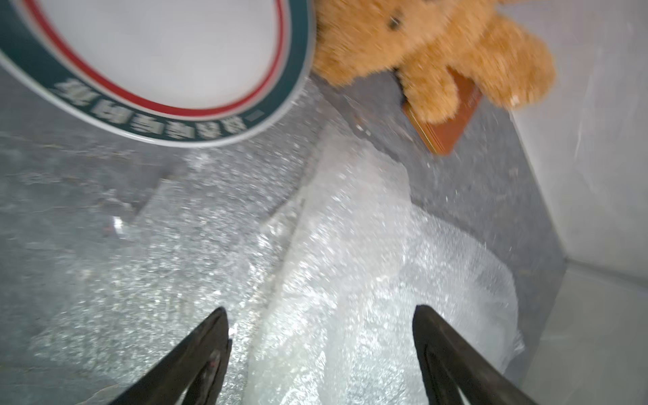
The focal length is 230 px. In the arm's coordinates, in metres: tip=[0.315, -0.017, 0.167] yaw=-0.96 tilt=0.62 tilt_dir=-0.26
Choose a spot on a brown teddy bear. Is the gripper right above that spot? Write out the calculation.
Brown teddy bear: at (422, 37)
Going straight down, the gripper lands at: (250, 239)
Gap right in the picture ~ 0.146 m
Gap up in the picture ~ 0.181 m
Picture right, in the arm's axes = (cos(yaw), sin(yaw)) = (cos(-0.96), sin(-0.96)) = (0.574, -0.819)
Picture up, in the arm's axes = (-sin(yaw), cos(yaw)) = (0.819, 0.574)
Move = gap right * picture right + gap up * picture up = 0.146 * (0.574, -0.819) + 0.181 * (0.819, 0.574) = (0.232, -0.016) m
Target = tip + move = (0.315, -0.017) + (0.232, -0.016) = (0.547, -0.033) m
Length of the move = sqrt(0.232**2 + (-0.016)**2) = 0.233 m
Lined up (within 0.02 m)? 0.233 >= 0.02, so no
